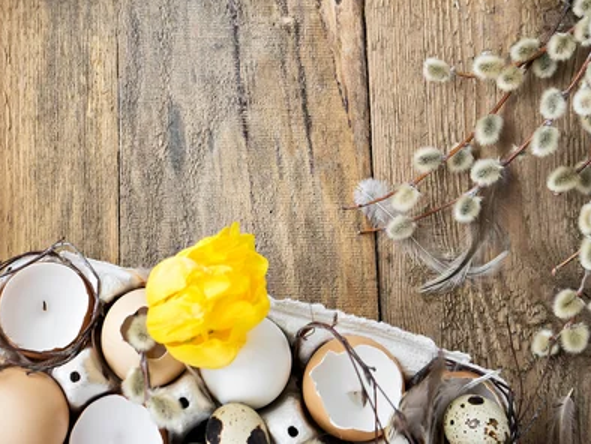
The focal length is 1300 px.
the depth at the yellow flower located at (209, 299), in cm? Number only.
52.9
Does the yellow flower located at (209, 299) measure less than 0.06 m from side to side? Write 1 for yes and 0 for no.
1
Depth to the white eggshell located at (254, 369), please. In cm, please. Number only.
57.2
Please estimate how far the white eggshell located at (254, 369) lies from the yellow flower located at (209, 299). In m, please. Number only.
0.060
